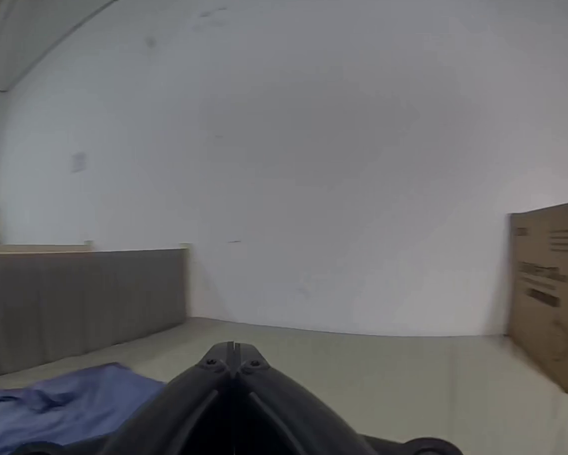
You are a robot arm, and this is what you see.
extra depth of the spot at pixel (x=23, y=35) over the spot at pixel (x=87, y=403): 221 cm.
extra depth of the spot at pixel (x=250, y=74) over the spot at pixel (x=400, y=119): 22 cm.
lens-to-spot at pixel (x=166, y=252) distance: 121 cm.
